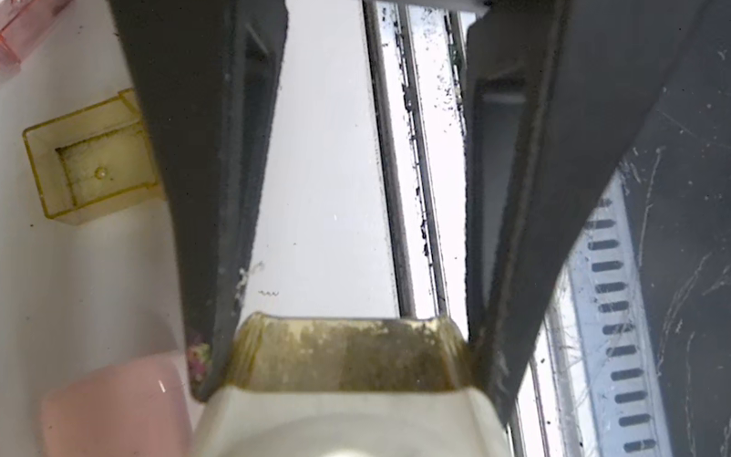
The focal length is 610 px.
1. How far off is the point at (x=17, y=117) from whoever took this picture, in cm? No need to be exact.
31 centimetres
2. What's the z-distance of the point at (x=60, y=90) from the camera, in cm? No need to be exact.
32 centimetres
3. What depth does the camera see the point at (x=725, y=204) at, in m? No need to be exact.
0.35 metres
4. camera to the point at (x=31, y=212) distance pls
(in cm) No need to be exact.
31 centimetres
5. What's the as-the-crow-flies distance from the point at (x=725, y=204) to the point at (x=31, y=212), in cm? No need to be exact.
38 centimetres
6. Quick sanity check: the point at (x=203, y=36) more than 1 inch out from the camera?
Yes
